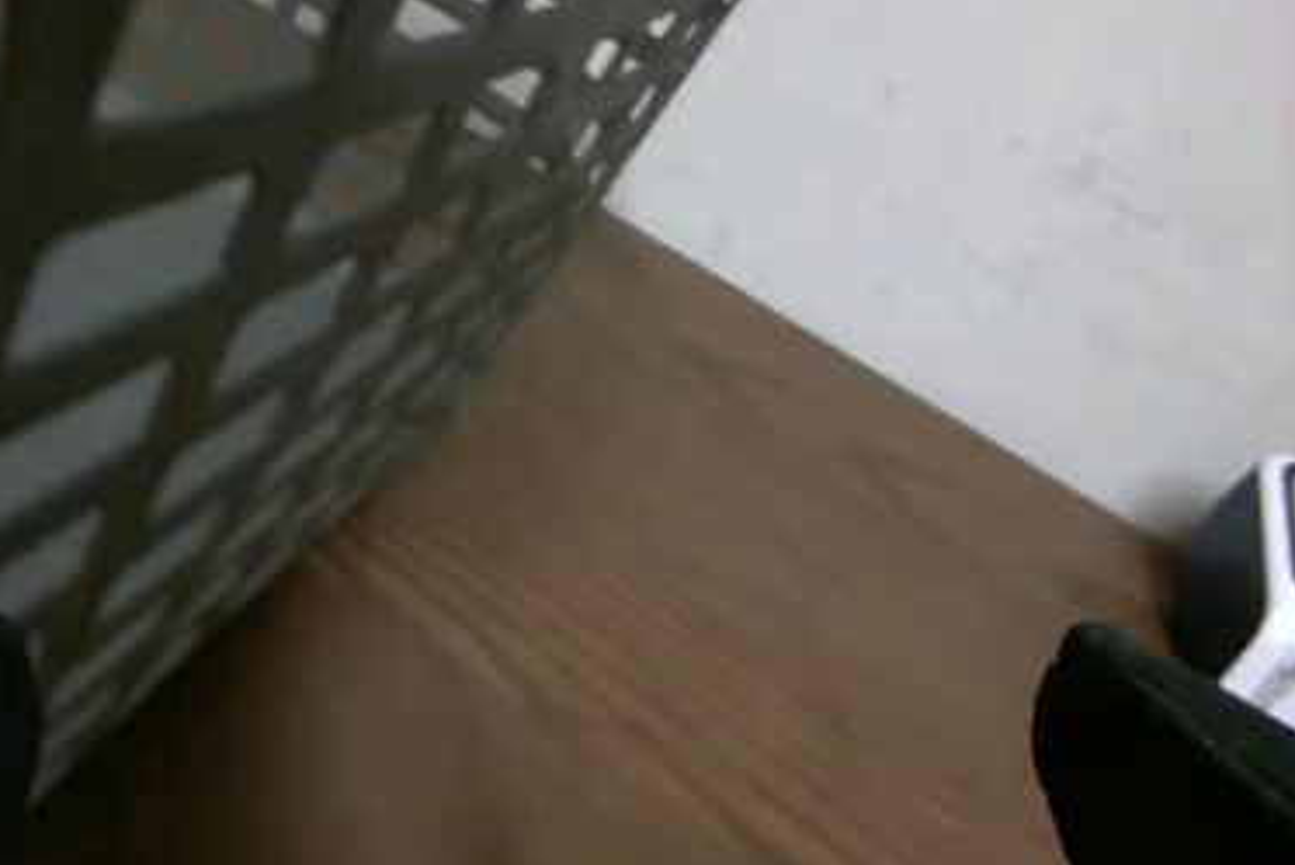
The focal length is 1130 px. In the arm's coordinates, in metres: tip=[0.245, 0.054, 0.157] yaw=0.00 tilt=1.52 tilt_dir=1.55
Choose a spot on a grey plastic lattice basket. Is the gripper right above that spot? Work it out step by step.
Grey plastic lattice basket: pixel (64, 19)
Spot straight below the gripper: below the picture
Error right in the picture ≈ -0.048 m
Error up in the picture ≈ -0.003 m
Picture right, in the arm's axes = (cos(yaw), sin(yaw)) = (cos(0.00), sin(0.00)) = (1.000, 0.000)
Picture up, in the arm's axes = (-sin(yaw), cos(yaw)) = (0.000, 1.000)
Move = error right · picture right + error up · picture up = -0.048 · (1.000, 0.000) + (-0.003) · (0.000, 1.000) = (-0.048, -0.003) m
New position = tip + move = (0.245, 0.054) + (-0.048, -0.003) = (0.197, 0.051) m
Length of the move = √((-0.048)² + (-0.003)²) = 0.048 m
Lined up (within 0.02 m)? 0.048 ≥ 0.02, so no
